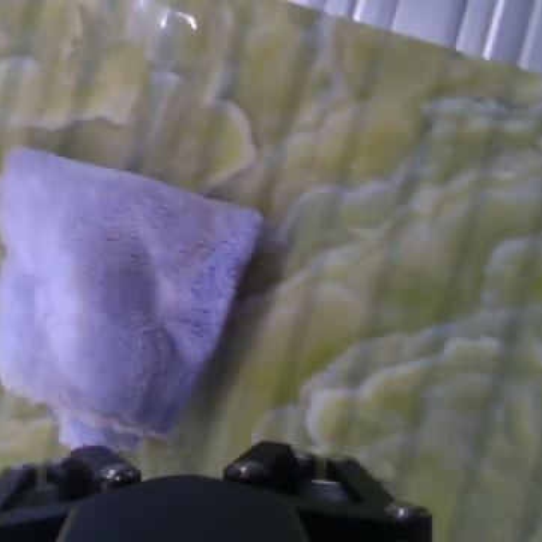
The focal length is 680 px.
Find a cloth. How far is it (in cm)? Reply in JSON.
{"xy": [128, 250], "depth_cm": 36.0}
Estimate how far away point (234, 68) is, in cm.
39.7
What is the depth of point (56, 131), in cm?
39.6
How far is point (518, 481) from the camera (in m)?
0.403
